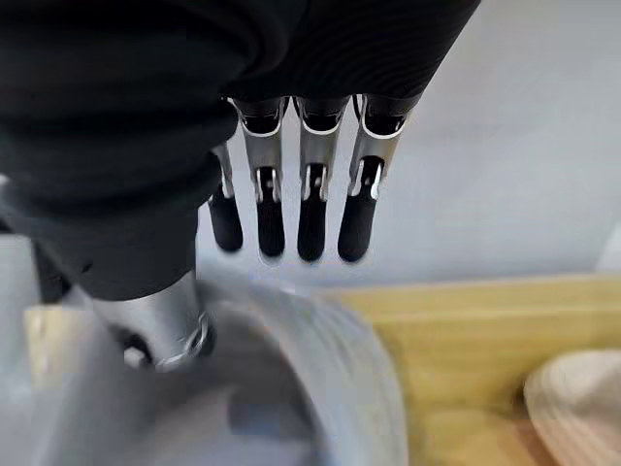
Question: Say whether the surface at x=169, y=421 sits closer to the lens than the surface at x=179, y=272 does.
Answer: No

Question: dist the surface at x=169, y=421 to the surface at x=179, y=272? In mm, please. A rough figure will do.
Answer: 102 millimeters

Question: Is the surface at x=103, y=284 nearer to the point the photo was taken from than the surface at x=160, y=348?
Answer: Yes

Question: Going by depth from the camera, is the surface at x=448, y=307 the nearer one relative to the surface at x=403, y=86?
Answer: No

